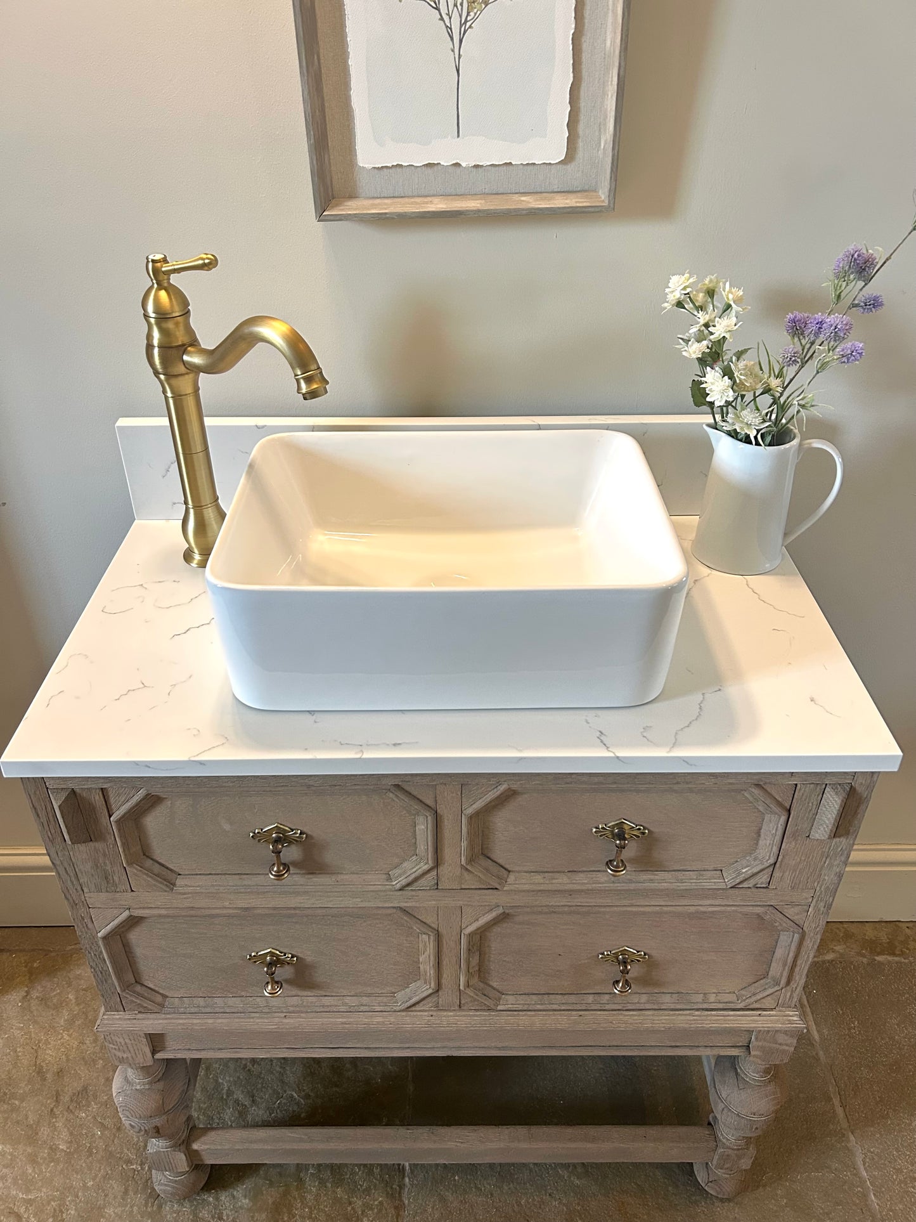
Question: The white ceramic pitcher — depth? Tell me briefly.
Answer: 4.6 feet, roughly.

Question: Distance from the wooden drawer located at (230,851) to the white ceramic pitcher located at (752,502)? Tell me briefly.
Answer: 2.2 feet

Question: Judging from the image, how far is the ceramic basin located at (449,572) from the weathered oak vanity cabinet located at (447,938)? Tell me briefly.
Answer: roughly 1.3 feet

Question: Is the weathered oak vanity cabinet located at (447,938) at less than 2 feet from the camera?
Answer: no

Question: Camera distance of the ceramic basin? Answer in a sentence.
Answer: It's about 4.7 feet away.

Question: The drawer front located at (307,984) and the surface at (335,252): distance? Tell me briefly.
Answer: Best guess: 2.7 feet.

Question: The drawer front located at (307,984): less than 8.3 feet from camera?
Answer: yes

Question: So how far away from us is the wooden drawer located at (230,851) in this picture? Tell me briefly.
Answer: 4.3 feet, roughly.

